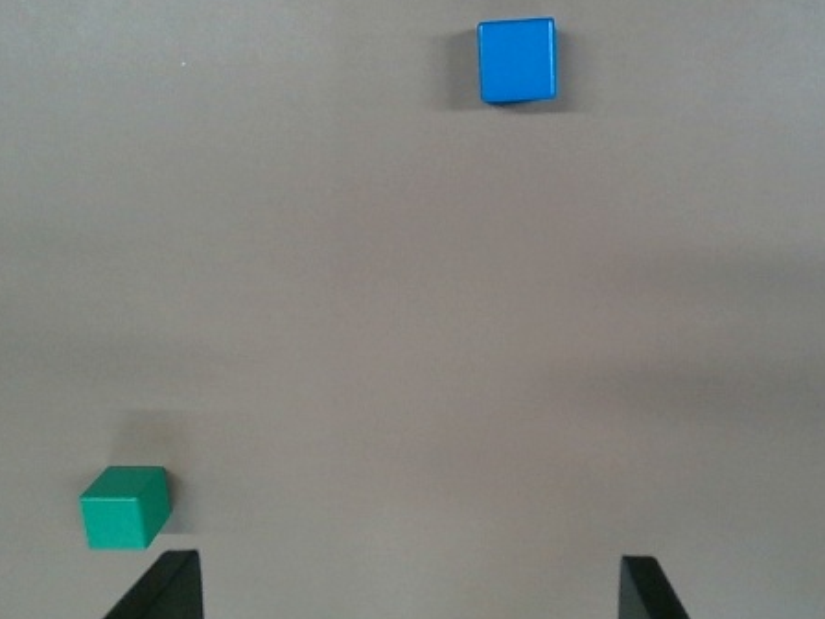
Query: alignment move for the blue block near 516,48?
Result: Right: 47 mm, up: 194 mm
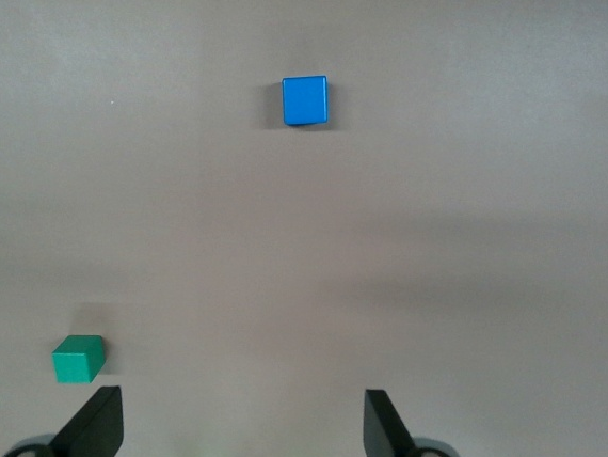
Query: alignment move for the blue block near 306,93?
Result: Right: 49 mm, up: 197 mm
